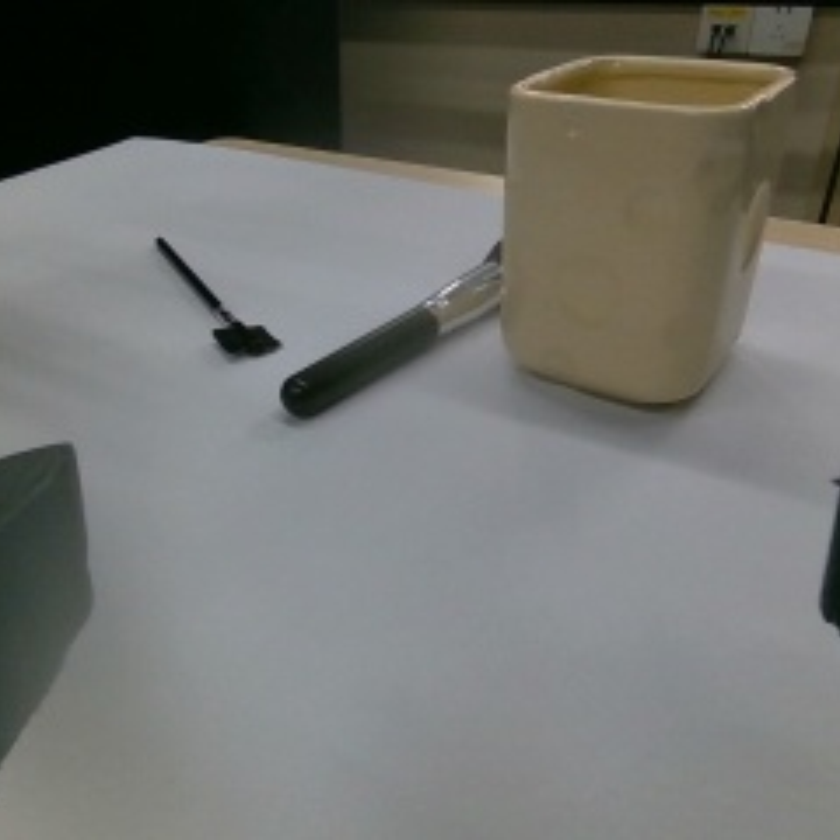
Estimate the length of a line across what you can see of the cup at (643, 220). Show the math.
Real span ≈ 13.4 cm
Edges: (634, 401), (653, 58)
Span in pixels = √((653 − 634)² + (401 − 58)²) = 344 px
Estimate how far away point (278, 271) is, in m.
0.416
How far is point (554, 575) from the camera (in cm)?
21.9
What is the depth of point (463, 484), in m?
0.256
